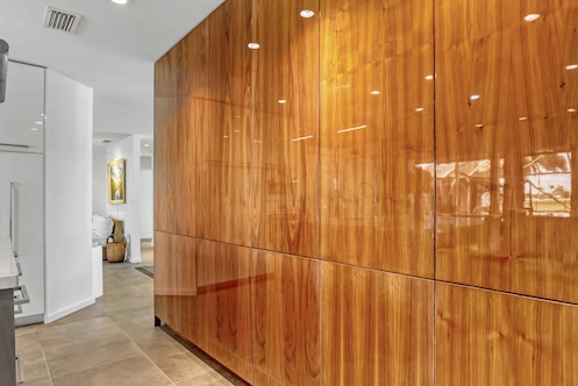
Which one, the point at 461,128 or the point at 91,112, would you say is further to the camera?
the point at 91,112

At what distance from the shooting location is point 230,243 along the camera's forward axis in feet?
8.25

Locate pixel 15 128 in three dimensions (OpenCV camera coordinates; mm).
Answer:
(-2741, -646, 3804)

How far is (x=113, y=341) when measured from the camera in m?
3.36

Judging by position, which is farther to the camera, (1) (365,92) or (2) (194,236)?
(2) (194,236)

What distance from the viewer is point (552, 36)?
1034mm

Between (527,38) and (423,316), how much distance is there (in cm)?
100

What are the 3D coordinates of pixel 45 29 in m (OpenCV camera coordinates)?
(-1.95, -1.31, 3.04)

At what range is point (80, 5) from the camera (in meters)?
2.66

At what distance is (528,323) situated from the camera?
1.07 meters

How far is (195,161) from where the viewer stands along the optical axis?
9.80 feet

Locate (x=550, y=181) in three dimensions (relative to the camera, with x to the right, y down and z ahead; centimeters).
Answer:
(77, -3, 103)

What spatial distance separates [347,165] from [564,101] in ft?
2.79

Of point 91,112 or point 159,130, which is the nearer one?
point 159,130

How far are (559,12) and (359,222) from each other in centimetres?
100

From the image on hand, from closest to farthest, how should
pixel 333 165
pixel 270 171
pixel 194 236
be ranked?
pixel 333 165 < pixel 270 171 < pixel 194 236

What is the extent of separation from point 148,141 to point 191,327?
5637 mm

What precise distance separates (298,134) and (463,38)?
931mm

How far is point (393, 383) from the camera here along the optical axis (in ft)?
4.77

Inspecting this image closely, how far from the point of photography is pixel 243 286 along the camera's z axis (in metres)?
2.40

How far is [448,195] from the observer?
128 centimetres

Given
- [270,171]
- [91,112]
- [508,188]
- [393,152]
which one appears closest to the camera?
[508,188]

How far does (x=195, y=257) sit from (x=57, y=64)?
2563 mm
